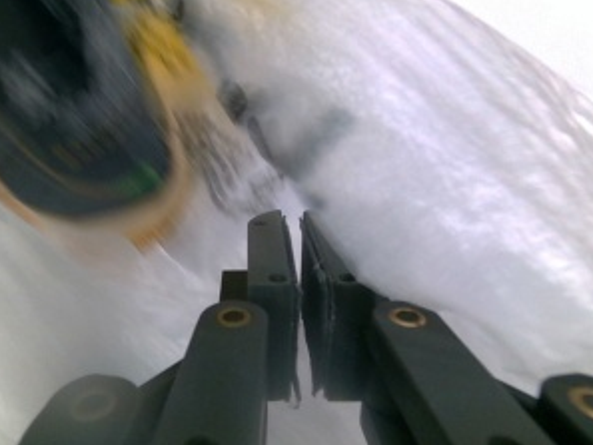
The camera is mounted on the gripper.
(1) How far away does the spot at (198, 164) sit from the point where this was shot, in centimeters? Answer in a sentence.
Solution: From the lens, the spot at (198, 164) is about 16.2 cm away.
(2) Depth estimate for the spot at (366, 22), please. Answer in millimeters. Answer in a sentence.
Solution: The camera is separated from the spot at (366, 22) by 191 mm.
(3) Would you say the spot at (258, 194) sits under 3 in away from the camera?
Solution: no
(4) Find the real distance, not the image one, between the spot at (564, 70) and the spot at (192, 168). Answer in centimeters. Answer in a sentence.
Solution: The estimated distance from the spot at (192, 168) to the spot at (564, 70) is 16.7 cm.
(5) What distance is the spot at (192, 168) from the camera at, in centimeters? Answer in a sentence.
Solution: The spot at (192, 168) is at a depth of 16.1 cm.
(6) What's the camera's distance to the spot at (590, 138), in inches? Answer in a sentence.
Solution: From the viewpoint of this photo, the spot at (590, 138) is 7.2 in away.
